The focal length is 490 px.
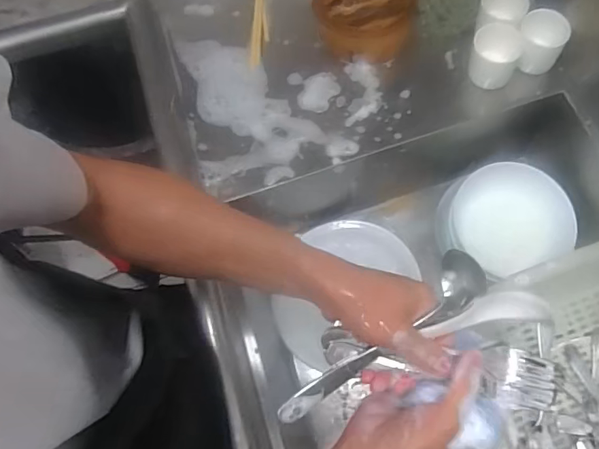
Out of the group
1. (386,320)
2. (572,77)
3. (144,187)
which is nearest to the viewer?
(386,320)

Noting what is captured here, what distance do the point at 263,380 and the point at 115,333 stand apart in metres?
0.246

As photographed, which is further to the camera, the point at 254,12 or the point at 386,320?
the point at 254,12

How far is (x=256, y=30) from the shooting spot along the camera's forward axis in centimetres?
78.0

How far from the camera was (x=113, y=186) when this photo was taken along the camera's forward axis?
0.436 metres

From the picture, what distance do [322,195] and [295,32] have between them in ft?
0.836

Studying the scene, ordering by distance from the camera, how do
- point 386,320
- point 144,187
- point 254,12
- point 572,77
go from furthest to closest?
point 254,12 → point 572,77 → point 144,187 → point 386,320

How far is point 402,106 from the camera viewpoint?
2.221 ft

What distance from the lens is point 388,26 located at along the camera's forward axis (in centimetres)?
68.5

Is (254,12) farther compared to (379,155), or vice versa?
(254,12)

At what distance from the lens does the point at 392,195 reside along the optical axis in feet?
2.780

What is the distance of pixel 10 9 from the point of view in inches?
33.22

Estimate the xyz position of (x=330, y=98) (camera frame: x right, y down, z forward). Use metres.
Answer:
(0.051, -0.184, 0.706)

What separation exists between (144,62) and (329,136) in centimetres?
26.5

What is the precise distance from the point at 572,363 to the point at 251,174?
488 millimetres

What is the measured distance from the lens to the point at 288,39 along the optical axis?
75.2cm

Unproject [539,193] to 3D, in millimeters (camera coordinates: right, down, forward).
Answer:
(387, -51, 730)

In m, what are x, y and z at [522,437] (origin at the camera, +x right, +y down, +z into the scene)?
(0.278, 0.262, 0.575)

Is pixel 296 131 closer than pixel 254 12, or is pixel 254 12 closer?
pixel 296 131

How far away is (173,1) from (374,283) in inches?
25.24

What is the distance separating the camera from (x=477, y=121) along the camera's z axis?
2.105 feet

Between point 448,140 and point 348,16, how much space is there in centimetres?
23.4

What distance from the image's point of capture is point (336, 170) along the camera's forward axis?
0.672 metres
